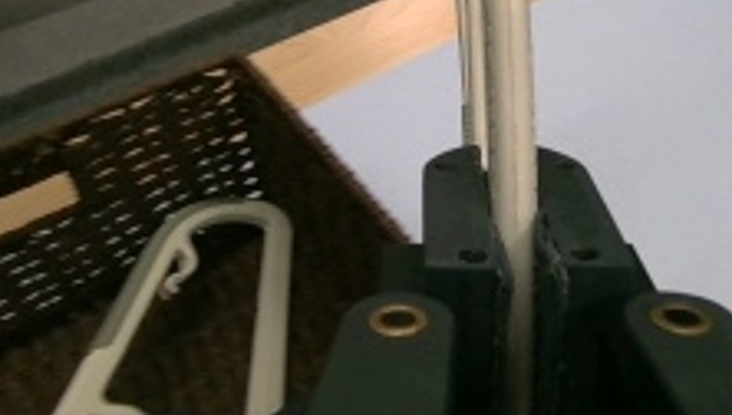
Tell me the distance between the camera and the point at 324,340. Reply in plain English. Depth: 36.9cm.
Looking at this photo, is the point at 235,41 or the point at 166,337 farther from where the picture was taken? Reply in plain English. The point at 235,41 is farther.
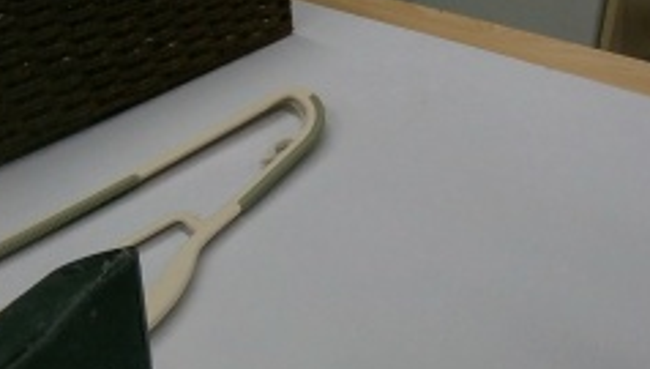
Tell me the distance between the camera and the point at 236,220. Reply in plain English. Depth: 34.7cm.
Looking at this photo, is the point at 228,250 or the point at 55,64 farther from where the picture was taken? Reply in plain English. The point at 55,64 is farther.
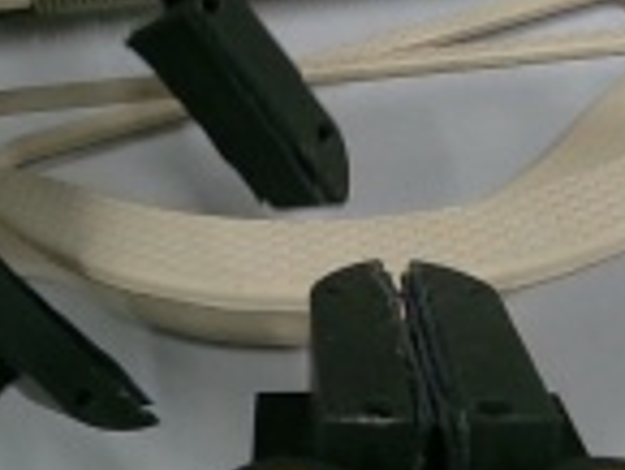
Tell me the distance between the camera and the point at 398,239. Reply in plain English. Depth: 12.6cm.
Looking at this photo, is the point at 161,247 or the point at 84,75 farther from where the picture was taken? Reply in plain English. The point at 84,75 is farther.
